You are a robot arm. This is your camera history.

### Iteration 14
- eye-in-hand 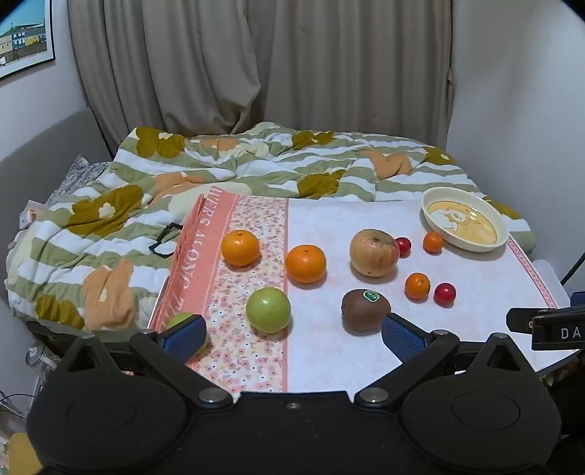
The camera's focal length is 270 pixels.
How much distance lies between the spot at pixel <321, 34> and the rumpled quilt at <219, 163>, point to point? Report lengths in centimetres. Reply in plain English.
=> Roughly 91.4 cm.

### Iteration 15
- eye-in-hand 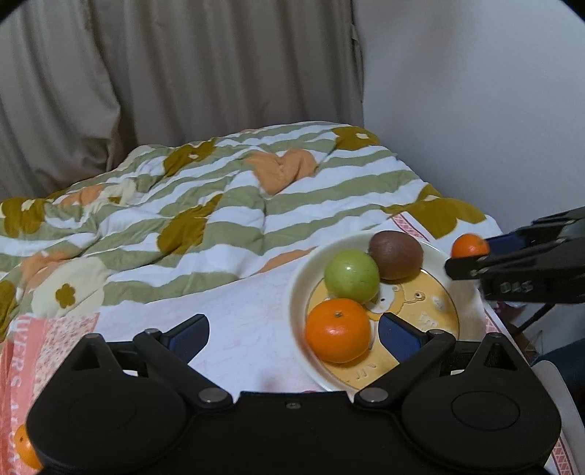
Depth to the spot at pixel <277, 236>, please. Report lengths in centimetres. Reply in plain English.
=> Roughly 64.8 cm from the viewpoint.
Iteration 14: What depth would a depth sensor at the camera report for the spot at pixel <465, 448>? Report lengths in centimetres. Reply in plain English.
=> I'd estimate 3.6 cm.
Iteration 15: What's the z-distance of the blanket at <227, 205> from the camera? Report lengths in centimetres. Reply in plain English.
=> 66.6 cm from the camera.
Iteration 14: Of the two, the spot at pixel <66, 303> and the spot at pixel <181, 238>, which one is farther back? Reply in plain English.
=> The spot at pixel <66, 303> is deeper.
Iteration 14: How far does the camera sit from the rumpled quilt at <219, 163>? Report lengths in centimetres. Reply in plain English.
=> The depth is 104.7 cm.
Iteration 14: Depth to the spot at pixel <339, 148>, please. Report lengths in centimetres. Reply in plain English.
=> 118.6 cm.
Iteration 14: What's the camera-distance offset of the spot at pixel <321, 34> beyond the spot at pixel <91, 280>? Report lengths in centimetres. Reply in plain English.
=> 42.7 cm farther.
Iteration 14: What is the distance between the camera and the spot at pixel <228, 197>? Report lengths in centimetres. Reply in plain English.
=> 57.5 cm, roughly.
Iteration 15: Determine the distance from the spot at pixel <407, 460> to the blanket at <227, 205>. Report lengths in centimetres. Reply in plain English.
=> Best guess: 67.6 cm.
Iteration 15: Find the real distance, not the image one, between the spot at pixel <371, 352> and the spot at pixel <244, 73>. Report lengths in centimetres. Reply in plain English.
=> Just about 123.5 cm.
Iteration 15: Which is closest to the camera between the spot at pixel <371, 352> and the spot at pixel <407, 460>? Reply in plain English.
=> The spot at pixel <407, 460> is closer.
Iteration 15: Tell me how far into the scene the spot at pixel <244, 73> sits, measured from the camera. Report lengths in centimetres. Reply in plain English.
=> It's about 101.8 cm away.
